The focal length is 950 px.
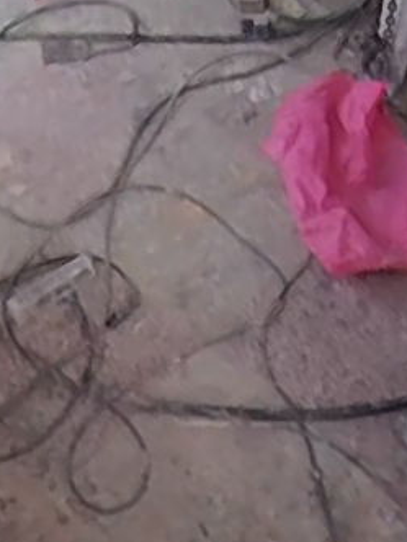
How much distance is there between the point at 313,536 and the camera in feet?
4.955

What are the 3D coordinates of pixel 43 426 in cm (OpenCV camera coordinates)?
(-27.2, 26.8, 166.9)

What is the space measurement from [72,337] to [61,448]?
207 mm

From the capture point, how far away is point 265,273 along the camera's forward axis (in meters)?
1.783

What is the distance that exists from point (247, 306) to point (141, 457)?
34.1 cm

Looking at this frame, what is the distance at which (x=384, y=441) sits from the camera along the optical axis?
1.579 meters

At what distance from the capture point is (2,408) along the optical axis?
1.680 m

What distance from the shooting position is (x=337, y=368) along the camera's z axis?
1684 millimetres

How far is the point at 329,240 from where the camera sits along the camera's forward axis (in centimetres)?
170.3

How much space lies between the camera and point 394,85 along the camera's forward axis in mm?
1988

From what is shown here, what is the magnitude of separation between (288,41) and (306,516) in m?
1.086

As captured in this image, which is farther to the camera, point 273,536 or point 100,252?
point 100,252

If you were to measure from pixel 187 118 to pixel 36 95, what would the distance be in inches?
13.30

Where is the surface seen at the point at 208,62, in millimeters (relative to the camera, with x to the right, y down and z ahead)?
(13, -460, 2104)

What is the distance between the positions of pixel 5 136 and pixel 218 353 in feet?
2.284

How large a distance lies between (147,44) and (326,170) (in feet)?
1.790

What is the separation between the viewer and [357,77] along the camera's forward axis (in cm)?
206.6

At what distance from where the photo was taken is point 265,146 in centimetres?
193.7

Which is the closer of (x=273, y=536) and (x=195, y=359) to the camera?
(x=273, y=536)

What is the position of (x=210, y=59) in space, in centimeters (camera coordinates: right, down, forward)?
(1.6, -46.7, 210.2)
